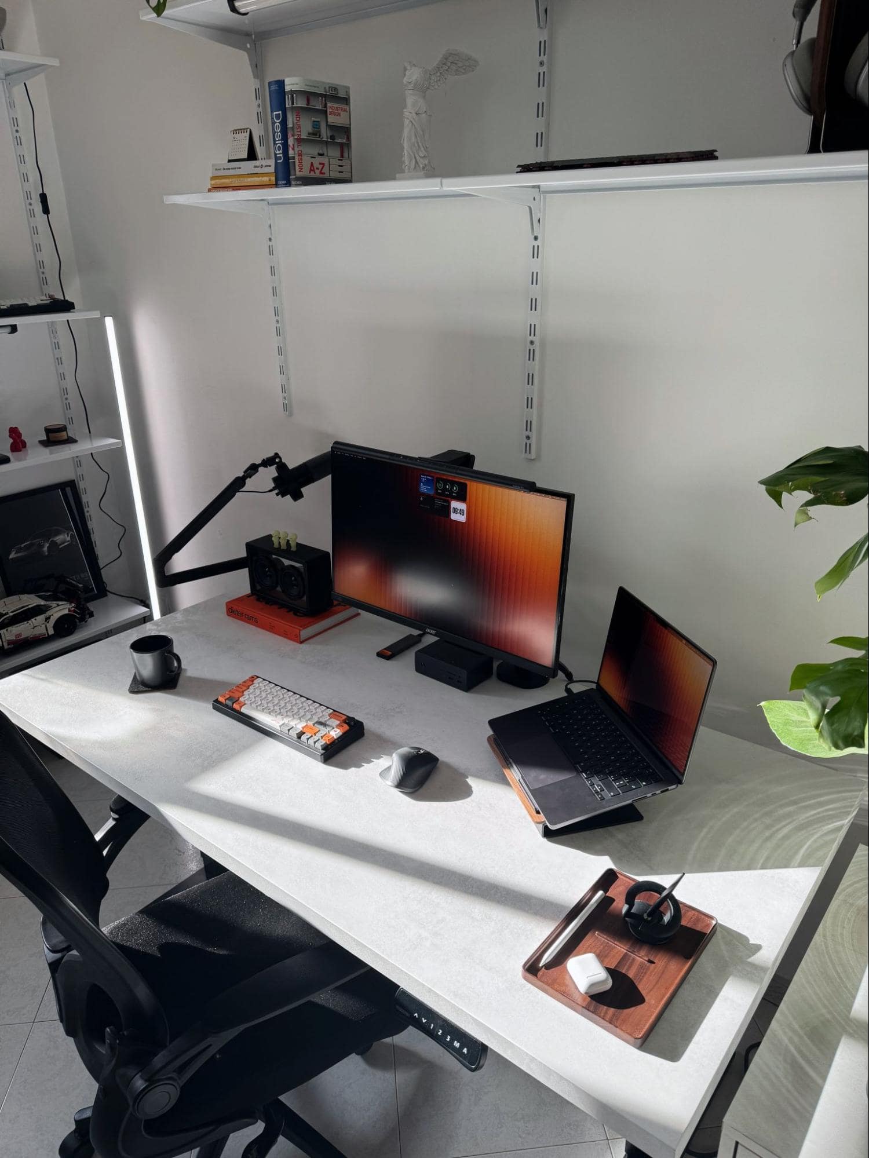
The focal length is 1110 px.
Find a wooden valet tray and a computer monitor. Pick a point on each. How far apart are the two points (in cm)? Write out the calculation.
Wooden valet tray: pixel (622, 961), depth ≈ 149.2 cm
Computer monitor: pixel (452, 551), depth ≈ 203.6 cm
Difference across the image ≈ 60.4 cm
Depth difference = 203.6 − 149.2 = 54.4 cm
Distance = √(difference across the image² + depth difference²) = √(60.4² + 54.4²) = 81.3 cm
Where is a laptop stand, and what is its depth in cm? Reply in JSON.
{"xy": [568, 829], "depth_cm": 170.4}
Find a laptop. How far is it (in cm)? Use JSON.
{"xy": [614, 722], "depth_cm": 187.5}
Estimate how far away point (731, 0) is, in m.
1.76
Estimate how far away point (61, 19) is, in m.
2.86
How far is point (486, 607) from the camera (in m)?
2.02
